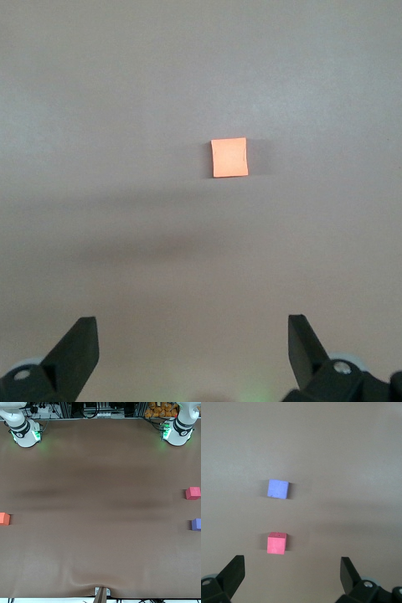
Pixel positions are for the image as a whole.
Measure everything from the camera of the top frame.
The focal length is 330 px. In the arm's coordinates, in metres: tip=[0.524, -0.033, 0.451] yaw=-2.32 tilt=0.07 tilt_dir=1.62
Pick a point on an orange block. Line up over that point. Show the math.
Orange block: at (230, 158)
Spot straight below the gripper: (219, 193)
Gap right in the image ~ 0.021 m
Gap up in the image ~ 0.066 m
Image right, in the arm's axes = (cos(yaw), sin(yaw)) = (cos(-2.32), sin(-2.32)) = (-0.681, -0.732)
Image up, in the arm's axes = (-sin(yaw), cos(yaw)) = (0.732, -0.681)
Move = gap right * image right + gap up * image up = 0.021 * (-0.681, -0.732) + 0.066 * (0.732, -0.681) = (0.034, -0.060) m
Goal = tip + move = (0.524, -0.033) + (0.034, -0.060) = (0.558, -0.093) m
Length of the move = sqrt(0.034**2 + (-0.060)**2) = 0.069 m
Lined up already (within 0.02 m)? 0.069 >= 0.02, so no
